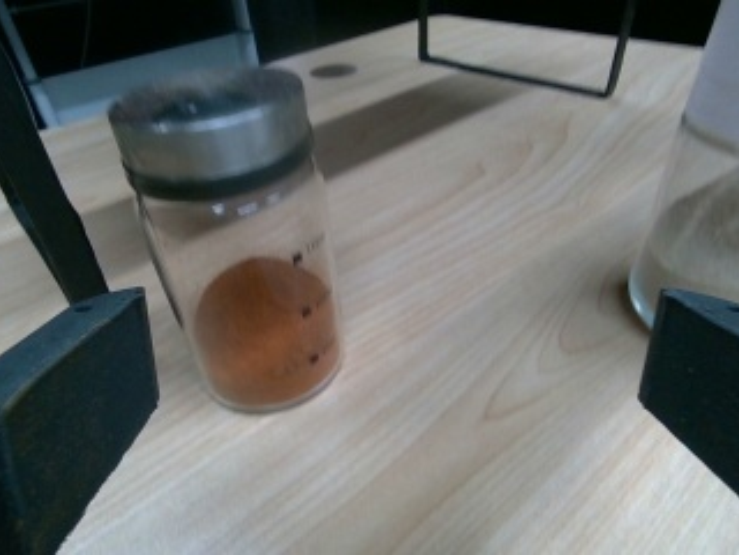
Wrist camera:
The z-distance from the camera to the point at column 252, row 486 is 199 millimeters.
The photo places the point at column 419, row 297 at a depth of 283 millimeters.
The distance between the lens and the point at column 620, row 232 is 320 millimeters.
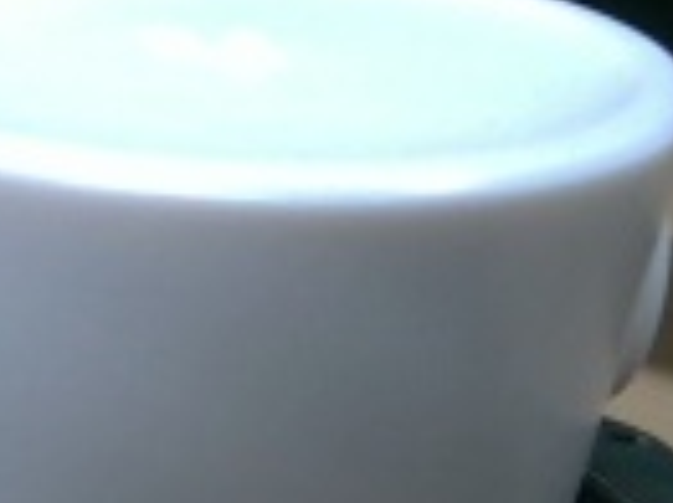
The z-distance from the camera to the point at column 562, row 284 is 69 millimeters.
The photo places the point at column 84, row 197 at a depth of 56 millimeters.
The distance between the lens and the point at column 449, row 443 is 69 millimeters.
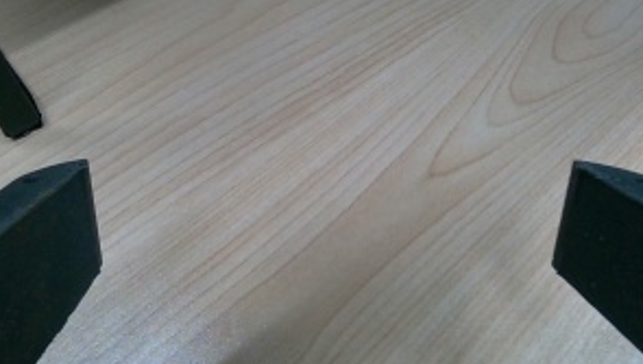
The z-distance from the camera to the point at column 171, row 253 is 206 millimeters.
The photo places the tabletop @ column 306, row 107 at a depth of 260 millimeters.
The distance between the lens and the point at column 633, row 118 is 249 millimeters.
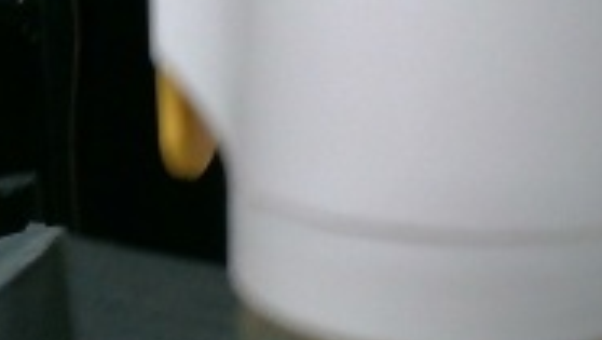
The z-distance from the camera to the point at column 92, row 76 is 1242 millimeters.
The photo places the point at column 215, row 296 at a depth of 294 millimeters.
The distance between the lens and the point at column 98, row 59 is 1232 millimeters.
